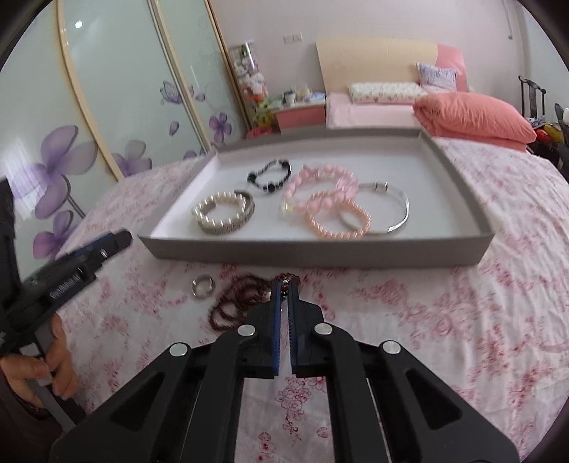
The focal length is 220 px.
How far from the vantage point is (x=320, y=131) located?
286mm

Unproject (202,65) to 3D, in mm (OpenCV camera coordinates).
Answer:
(-676, -1362, 1333)

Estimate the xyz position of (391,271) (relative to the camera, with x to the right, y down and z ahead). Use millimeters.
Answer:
(79, 29, 146)

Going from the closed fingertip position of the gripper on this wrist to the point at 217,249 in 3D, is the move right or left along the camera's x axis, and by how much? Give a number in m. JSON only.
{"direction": "left", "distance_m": 0.055}

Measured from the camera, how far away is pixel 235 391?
0.052 m

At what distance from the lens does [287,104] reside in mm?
1718

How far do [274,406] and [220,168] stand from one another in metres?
0.327

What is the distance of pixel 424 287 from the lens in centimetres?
12.9

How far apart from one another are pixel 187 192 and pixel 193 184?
0.056ft

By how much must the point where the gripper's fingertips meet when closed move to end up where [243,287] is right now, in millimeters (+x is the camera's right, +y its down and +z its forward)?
(-33, 7, 37)

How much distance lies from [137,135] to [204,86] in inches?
32.29

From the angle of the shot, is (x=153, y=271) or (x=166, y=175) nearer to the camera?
(x=153, y=271)

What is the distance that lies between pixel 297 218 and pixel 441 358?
0.560 ft

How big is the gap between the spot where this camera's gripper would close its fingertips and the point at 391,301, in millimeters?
72

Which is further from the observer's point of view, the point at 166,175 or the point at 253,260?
the point at 166,175

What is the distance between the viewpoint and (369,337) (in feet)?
0.386

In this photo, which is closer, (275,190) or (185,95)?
(275,190)

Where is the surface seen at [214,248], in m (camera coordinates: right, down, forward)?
(-0.056, 0.013, 0.171)

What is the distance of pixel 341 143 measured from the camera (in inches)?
11.13

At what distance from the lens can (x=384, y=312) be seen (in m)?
0.126

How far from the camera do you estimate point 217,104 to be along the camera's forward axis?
161.0 centimetres

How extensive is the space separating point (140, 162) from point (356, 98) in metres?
1.531

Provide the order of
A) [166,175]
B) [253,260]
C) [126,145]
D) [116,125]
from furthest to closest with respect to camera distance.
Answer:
[126,145]
[116,125]
[166,175]
[253,260]

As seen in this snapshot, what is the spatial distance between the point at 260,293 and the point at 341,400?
11.7cm

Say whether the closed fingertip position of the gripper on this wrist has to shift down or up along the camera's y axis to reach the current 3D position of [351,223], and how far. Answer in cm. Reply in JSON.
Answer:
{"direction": "up", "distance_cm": 4.3}

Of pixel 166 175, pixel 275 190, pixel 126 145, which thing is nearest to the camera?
pixel 275 190

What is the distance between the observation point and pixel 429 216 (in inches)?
6.68
